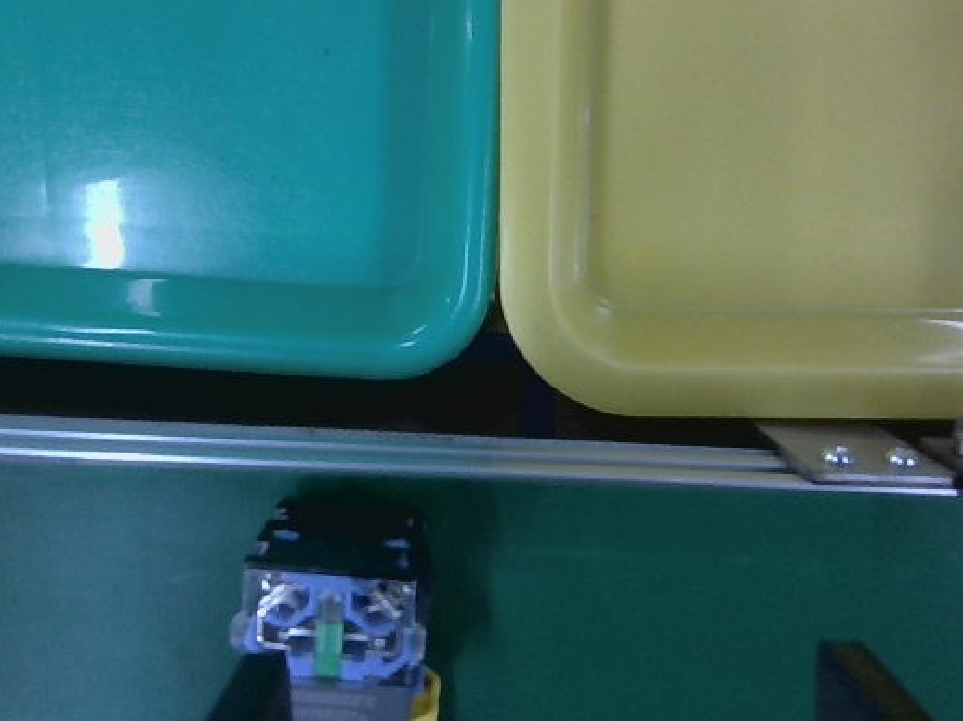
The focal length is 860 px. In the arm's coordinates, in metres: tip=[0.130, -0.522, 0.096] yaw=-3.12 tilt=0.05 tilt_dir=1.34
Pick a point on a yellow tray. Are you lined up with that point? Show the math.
Yellow tray: pixel (787, 127)
Spot straight below the gripper: (538, 588)
Gap right in the image: about 0.071 m
Gap up in the image: about 0.104 m
Image right, in the arm's axes = (cos(yaw), sin(yaw)) = (cos(-3.12), sin(-3.12)) = (-1.000, -0.022)
Image up, in the arm's axes = (-sin(yaw), cos(yaw)) = (0.022, -1.000)
Move = gap right * image right + gap up * image up = 0.071 * (-1.000, -0.022) + 0.104 * (0.022, -1.000) = (-0.069, -0.106) m
Target = tip + move = (0.130, -0.522) + (-0.069, -0.106) = (0.061, -0.628) m
Distance to move = sqrt((-0.069)^2 + (-0.106)^2) = 0.126 m
Lined up (within 0.02 m)? 0.126 >= 0.02, so no
